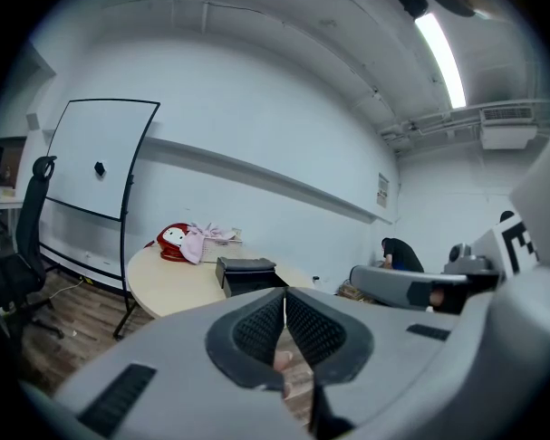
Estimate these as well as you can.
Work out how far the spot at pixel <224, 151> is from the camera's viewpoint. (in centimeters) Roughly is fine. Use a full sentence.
The spot at pixel <224, 151> appears at a camera distance of 102 cm.
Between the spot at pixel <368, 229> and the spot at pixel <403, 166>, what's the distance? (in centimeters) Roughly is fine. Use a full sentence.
The segment joining the spot at pixel <368, 229> and the spot at pixel <403, 166> has a length of 161 cm.
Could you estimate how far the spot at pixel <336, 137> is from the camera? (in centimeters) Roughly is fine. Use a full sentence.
In camera coordinates, the spot at pixel <336, 137> has a depth of 142 cm.
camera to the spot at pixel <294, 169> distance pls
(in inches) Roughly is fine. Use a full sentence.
The distance between the lens and the spot at pixel <294, 169> is 50 in.
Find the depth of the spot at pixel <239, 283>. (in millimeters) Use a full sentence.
The distance between the lens and the spot at pixel <239, 283> is 536 mm.
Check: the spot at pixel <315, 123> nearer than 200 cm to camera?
Yes
